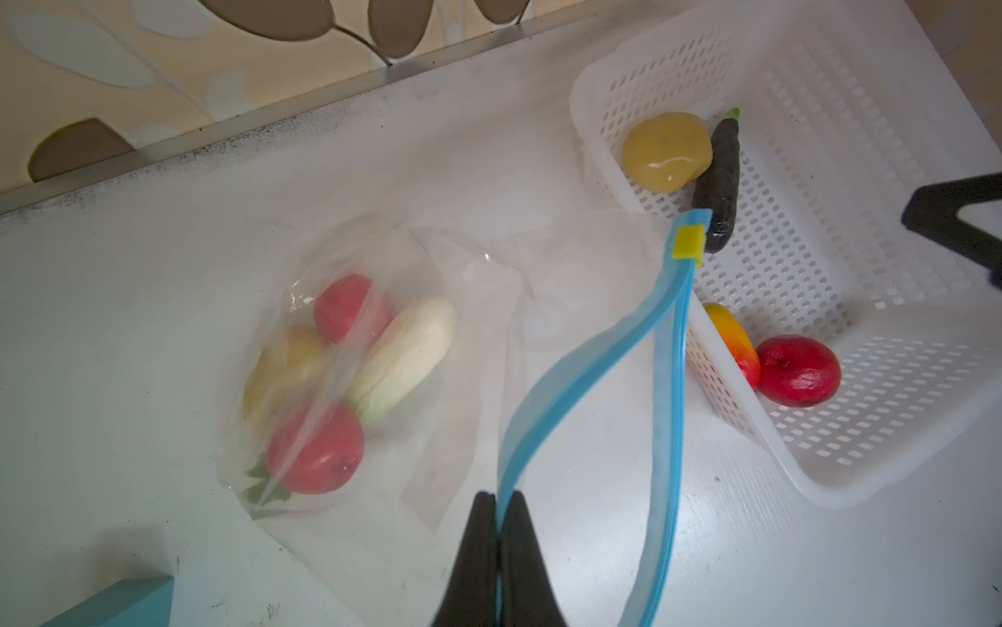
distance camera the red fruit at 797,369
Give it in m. 0.292 m
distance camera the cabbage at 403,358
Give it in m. 0.283 m
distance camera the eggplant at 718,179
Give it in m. 0.336 m
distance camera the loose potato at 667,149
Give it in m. 0.319 m
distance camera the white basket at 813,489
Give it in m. 0.230 m
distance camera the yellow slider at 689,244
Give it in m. 0.128 m
